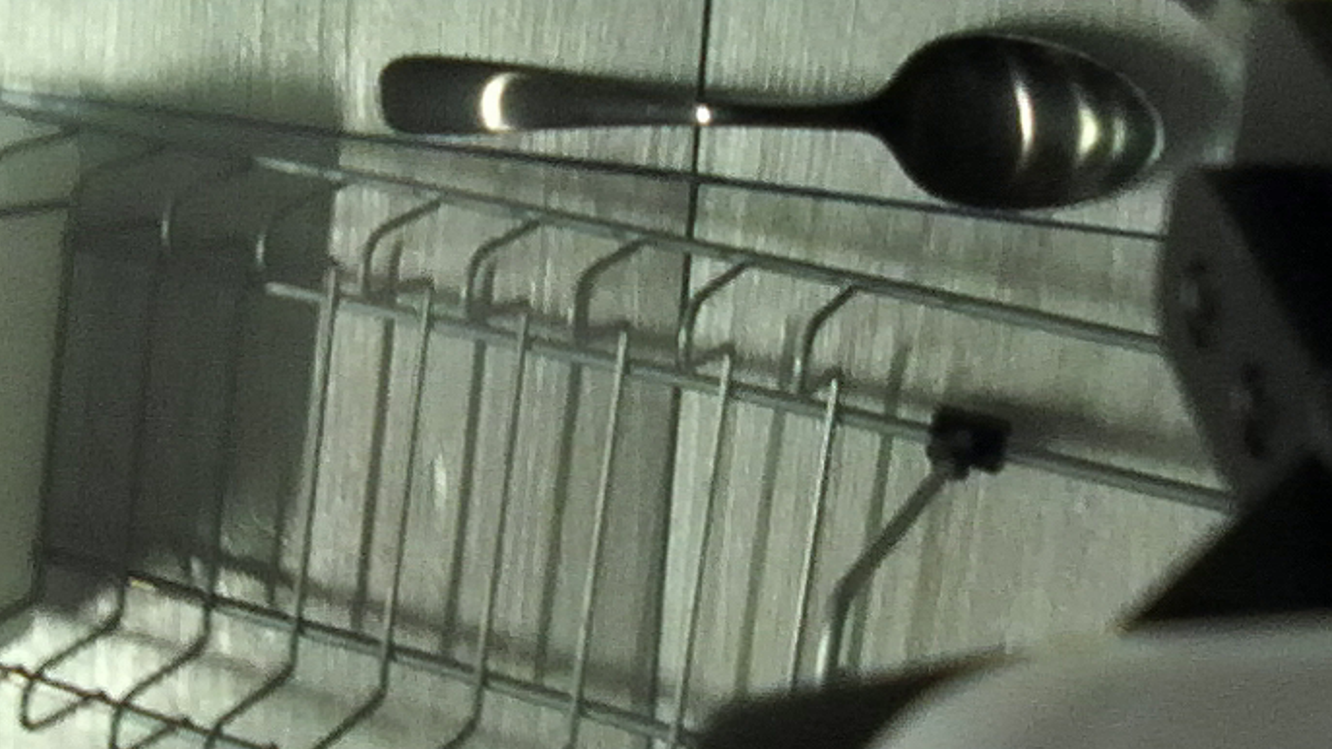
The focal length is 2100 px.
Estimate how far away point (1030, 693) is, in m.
0.08
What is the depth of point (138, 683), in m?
0.58
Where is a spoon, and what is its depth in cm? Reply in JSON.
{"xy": [1005, 117], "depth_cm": 45.2}
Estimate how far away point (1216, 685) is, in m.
0.08
